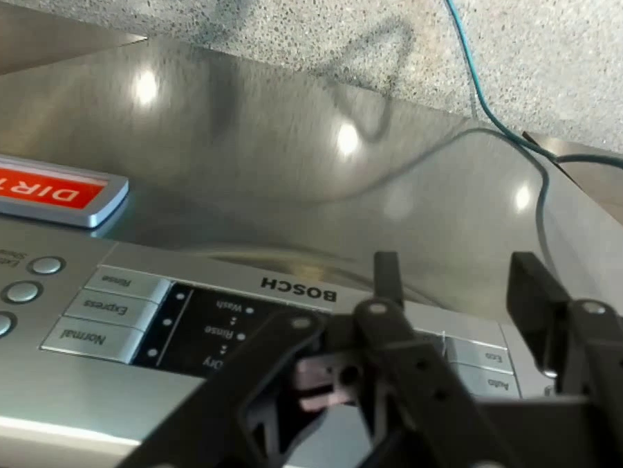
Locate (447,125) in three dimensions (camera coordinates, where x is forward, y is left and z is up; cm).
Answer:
(73.9, -20.3, 16.1)

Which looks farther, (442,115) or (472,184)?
(442,115)

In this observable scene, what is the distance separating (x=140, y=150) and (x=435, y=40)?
24.60 inches

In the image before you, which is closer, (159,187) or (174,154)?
(159,187)

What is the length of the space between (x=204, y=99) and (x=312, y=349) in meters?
0.487

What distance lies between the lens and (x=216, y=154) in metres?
0.415

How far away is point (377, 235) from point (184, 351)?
181 mm

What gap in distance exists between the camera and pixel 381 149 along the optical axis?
0.541 metres

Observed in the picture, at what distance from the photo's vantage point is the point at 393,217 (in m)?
0.378

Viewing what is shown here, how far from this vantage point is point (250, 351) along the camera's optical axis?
0.363 feet

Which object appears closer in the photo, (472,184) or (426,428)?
(426,428)

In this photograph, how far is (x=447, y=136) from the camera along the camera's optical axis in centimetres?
67.0

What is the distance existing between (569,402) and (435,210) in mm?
326

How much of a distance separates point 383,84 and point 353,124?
31.5 centimetres

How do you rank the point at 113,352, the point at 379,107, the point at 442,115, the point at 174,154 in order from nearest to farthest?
1. the point at 113,352
2. the point at 174,154
3. the point at 379,107
4. the point at 442,115

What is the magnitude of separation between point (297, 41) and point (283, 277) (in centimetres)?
72.3

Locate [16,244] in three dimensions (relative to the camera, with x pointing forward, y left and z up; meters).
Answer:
(0.223, 0.121, -0.004)

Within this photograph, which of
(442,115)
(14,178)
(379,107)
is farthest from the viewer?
(442,115)

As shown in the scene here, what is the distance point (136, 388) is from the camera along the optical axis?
0.580ft

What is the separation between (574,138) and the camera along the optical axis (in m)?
0.890

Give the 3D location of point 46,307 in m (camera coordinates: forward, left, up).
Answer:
(0.196, 0.096, -0.027)

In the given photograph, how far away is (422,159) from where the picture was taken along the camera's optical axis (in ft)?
1.779

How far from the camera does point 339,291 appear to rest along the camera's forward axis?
0.234m
